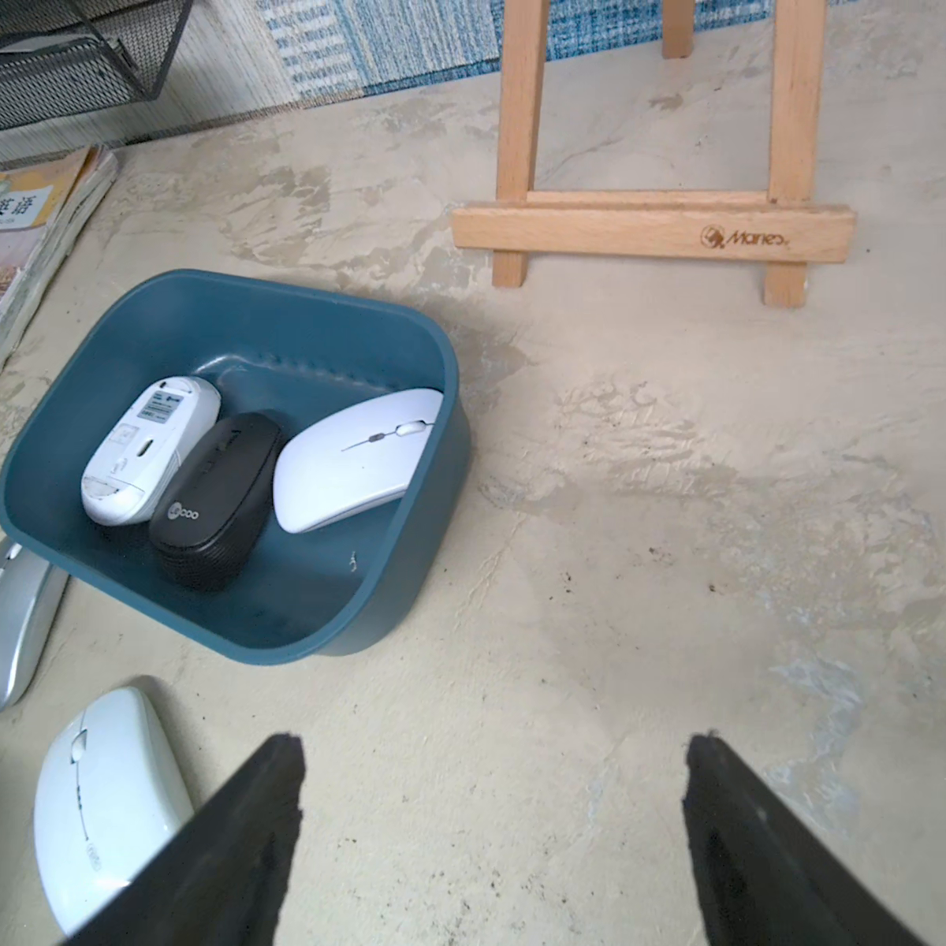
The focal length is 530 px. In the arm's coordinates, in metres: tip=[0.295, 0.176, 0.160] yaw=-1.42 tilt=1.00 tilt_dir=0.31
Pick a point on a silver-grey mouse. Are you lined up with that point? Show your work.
Silver-grey mouse: pixel (10, 605)
Spot straight below the gripper: (582, 783)
Gap right in the picture ≈ -0.321 m
Gap up in the picture ≈ 0.081 m
Picture right, in the arm's axes = (cos(yaw), sin(yaw)) = (cos(-1.42), sin(-1.42)) = (0.150, -0.989)
Picture up, in the arm's axes = (-sin(yaw), cos(yaw)) = (0.989, 0.150)
Move = gap right · picture right + gap up · picture up = -0.321 · (0.150, -0.989) + 0.081 · (0.989, 0.150) = (0.032, 0.330) m
New position = tip + move = (0.295, 0.176) + (0.032, 0.330) = (0.327, 0.506) m
Distance to move = √(0.032² + 0.330²) = 0.332 m
Lined up (within 0.02 m)? 0.332 ≥ 0.02, so no
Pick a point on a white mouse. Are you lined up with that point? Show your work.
White mouse: pixel (347, 464)
Spot straight below the gripper: (582, 783)
Gap right in the picture ≈ -0.110 m
Gap up in the picture ≈ 0.136 m
Picture right, in the arm's axes = (cos(yaw), sin(yaw)) = (cos(-1.42), sin(-1.42)) = (0.150, -0.989)
Picture up, in the arm's axes = (-sin(yaw), cos(yaw)) = (0.989, 0.150)
Move = gap right · picture right + gap up · picture up = -0.110 · (0.150, -0.989) + 0.136 · (0.989, 0.150) = (0.118, 0.129) m
New position = tip + move = (0.295, 0.176) + (0.118, 0.129) = (0.413, 0.305) m
Distance to move = √(0.118² + 0.129²) = 0.175 m
Lined up (within 0.02 m)? 0.175 ≥ 0.02, so no
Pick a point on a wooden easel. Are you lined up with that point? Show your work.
Wooden easel: pixel (767, 228)
Spot straight below the gripper: (582, 783)
Gap right in the picture ≈ 0.104 m
Gap up in the picture ≈ 0.204 m
Picture right, in the arm's axes = (cos(yaw), sin(yaw)) = (cos(-1.42), sin(-1.42)) = (0.150, -0.989)
Picture up, in the arm's axes = (-sin(yaw), cos(yaw)) = (0.989, 0.150)
Move = gap right · picture right + gap up · picture up = 0.104 · (0.150, -0.989) + 0.204 · (0.989, 0.150) = (0.217, -0.072) m
New position = tip + move = (0.295, 0.176) + (0.217, -0.072) = (0.512, 0.104) m
Distance to move = √(0.217² + (-0.072)²) = 0.229 m
Lined up (within 0.02 m)? 0.229 ≥ 0.02, so no
